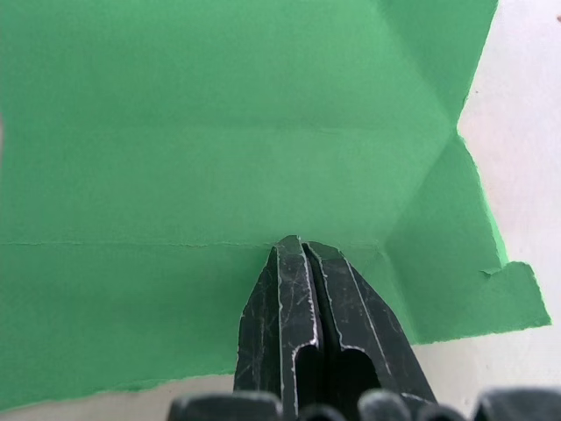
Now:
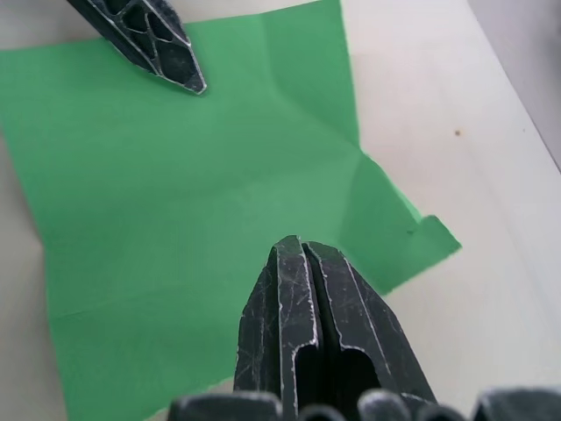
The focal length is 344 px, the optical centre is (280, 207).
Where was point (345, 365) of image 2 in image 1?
on the gripper
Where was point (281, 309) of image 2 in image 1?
on the gripper
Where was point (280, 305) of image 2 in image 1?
on the gripper
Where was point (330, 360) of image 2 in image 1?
on the gripper
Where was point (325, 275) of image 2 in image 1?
on the gripper
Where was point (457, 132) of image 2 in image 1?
out of view
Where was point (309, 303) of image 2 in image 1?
on the gripper
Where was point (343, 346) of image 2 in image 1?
on the gripper
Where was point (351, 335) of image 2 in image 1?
on the gripper
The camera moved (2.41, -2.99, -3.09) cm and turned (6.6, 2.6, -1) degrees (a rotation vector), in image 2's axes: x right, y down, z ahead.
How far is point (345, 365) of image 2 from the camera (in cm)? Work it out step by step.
In image 1: it moves with the camera, so can't triangulate
Depth by eye ≈ 5.9 cm
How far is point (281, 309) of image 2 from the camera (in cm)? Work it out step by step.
In image 1: it moves with the camera, so can't triangulate
Depth by eye ≈ 6.3 cm
